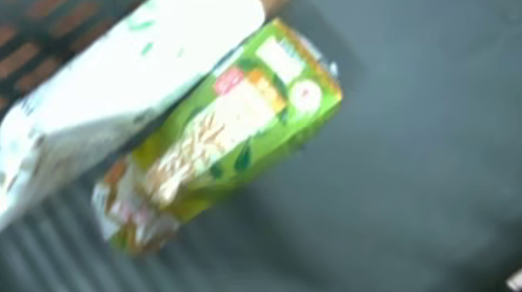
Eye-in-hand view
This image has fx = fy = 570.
Give me the depth of the green packet at pixel (265,98). Use cm.
=> 27.5
Estimate the actual length of the green packet at pixel (265,98). Use cm.
=> 14.0
Before the grasp: does the green packet at pixel (265,98) fit within a 4 cm grip aperture?
=> no
